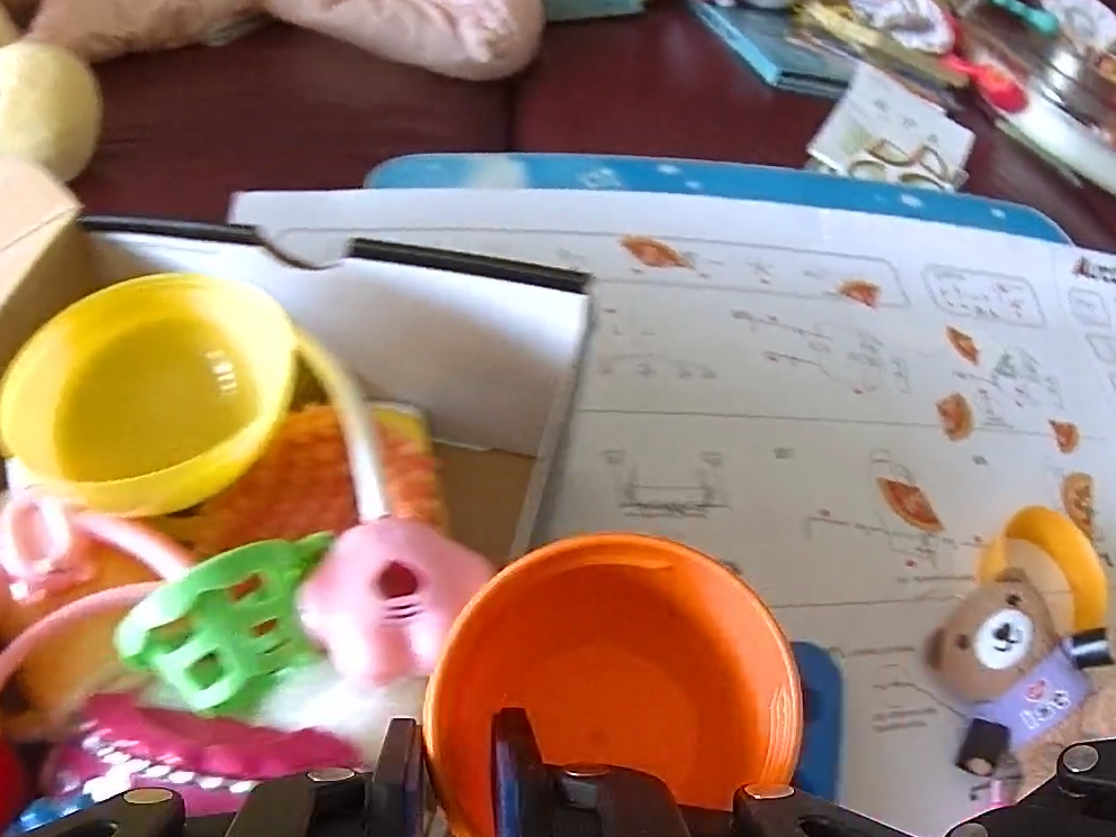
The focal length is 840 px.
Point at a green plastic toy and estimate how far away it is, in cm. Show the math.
Position in the image: (227, 629)
Edges: (206, 559), (269, 681)
Size in pixels = √((269 - 206)² + (681 - 559)²) = 137 px
True size ≈ 3.8 cm
Depth = focal length × true size / size in pixels = 840 × 3.8 / 137 = 23.3 cm
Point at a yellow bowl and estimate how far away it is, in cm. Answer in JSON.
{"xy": [143, 394], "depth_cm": 27.9}
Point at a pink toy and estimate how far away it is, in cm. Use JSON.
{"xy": [395, 596], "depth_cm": 24.2}
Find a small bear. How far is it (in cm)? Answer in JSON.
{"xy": [1013, 652], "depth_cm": 31.3}
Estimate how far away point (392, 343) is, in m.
0.330
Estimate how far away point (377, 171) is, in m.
0.518
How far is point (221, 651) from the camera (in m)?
0.223
